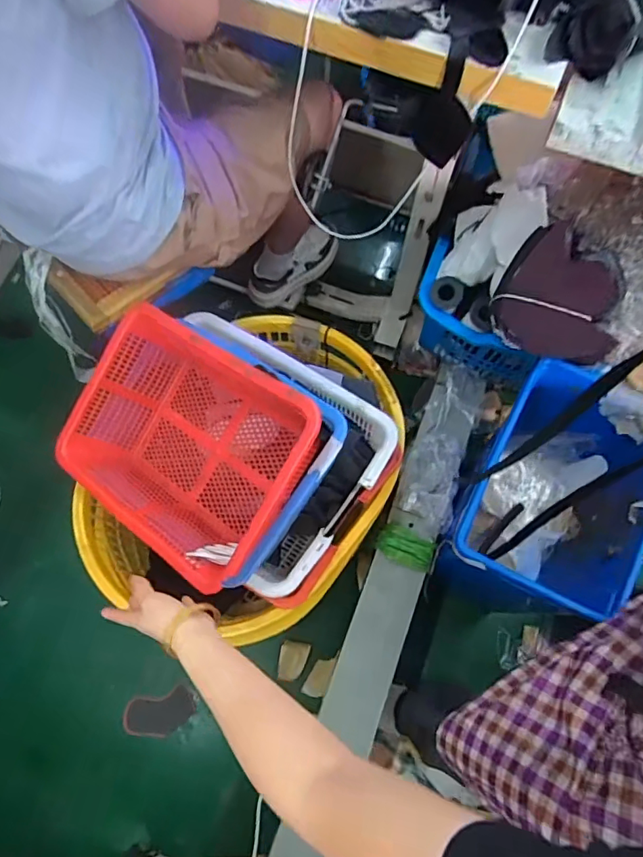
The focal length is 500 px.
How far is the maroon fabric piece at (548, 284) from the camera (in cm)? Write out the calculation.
Edges: (560, 220), (560, 360)
Physical size ≈ 22.3 cm
Size in the image = 360 - 220 = 140 px
Distance = focal length × physical size / size in the image = 500 × 22.3 / 140 = 79.6 cm
